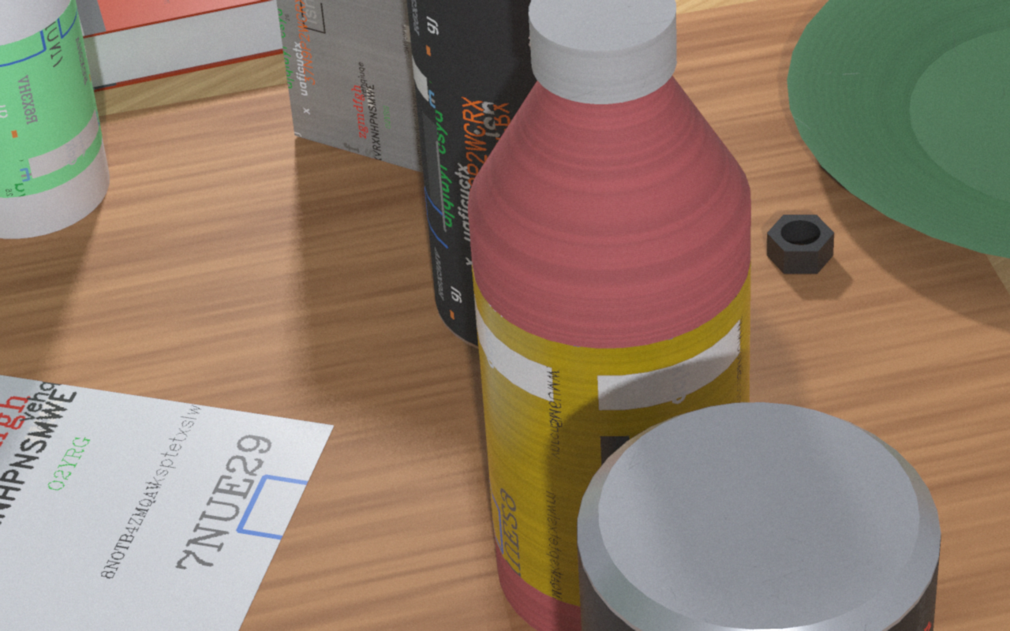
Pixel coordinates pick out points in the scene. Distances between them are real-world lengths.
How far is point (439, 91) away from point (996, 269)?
172 mm

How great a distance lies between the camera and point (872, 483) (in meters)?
0.463

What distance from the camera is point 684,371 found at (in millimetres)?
543

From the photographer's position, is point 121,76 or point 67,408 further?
point 121,76

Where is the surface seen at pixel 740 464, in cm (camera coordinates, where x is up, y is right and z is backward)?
(-2.8, 4.4, -46.9)

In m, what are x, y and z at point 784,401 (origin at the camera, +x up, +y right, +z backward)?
(-0.022, 0.073, -0.660)

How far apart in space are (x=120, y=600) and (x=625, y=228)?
177 millimetres

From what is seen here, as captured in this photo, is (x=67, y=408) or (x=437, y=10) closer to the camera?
(x=437, y=10)

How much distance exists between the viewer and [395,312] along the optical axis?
69.5 centimetres

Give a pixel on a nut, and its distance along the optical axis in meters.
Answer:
(802, 234), 0.706 meters

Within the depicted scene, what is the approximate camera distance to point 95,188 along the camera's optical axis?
0.735 m

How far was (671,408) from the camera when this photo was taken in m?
0.549

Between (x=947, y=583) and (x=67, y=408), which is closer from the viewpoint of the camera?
(x=947, y=583)

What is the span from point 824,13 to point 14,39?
24.4cm

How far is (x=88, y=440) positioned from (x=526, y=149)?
0.189m

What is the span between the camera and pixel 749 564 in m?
0.450

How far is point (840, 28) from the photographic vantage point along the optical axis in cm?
76.4

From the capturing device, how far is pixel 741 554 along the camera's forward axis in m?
0.452
